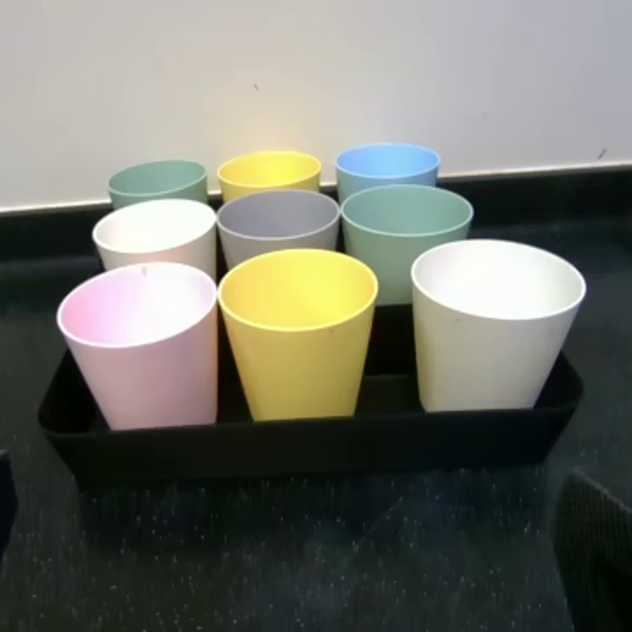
If you swept your eyes down from the top edge of the picture, which of the pink cup at <136, 316> or the pale green cup at <404, 218> would you come to first?
the pale green cup

After a horizontal flip of the image, would the pink cup at <136, 316> sit on the left side of the pale green cup at <404, 218>?
no

Spin the picture a full turn in its own plane. Which side of the pale green cup at <404, 218> is the yellow cup at <295, 292> on then, left or right?
left

Coming at the pink cup at <136, 316> from the same side as the yellow cup at <295, 292>: is that the right or left in the camera image?
right

Taking the top-left corner as the origin, which would have the minimum y pixel coordinate, the pale green cup at <404, 218> or the pink cup at <136, 316>?
the pale green cup

